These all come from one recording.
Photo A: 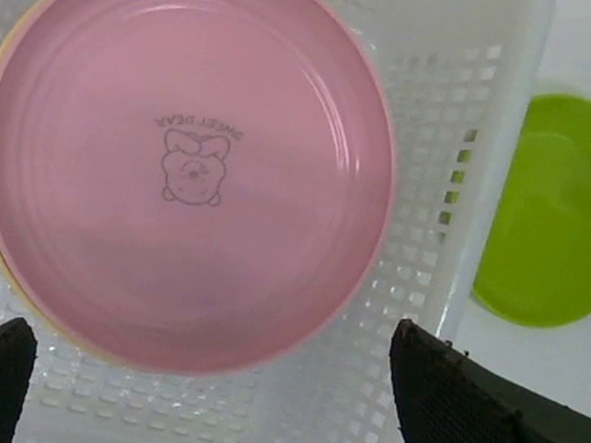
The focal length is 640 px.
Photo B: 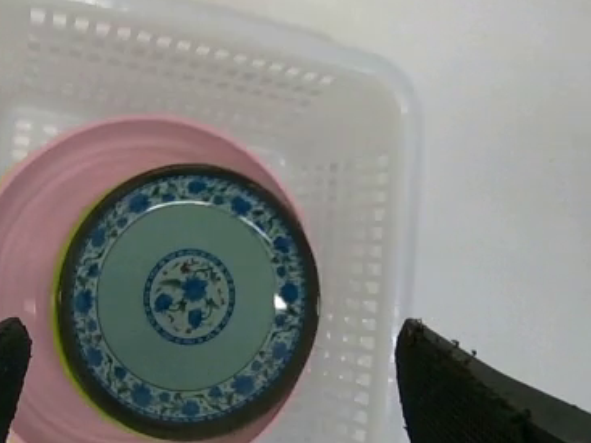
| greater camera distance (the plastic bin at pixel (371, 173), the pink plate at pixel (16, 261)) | The plastic bin. |
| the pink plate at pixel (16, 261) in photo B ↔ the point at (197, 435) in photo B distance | 13 centimeters. |
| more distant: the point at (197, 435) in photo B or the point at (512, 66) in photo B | The point at (512, 66) in photo B. |
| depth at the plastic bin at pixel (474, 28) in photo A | 33 centimeters. |
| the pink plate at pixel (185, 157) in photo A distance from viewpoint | 31 centimeters. |
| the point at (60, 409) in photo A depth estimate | 34 centimeters. |
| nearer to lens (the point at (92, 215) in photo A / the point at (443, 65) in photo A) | The point at (92, 215) in photo A. |
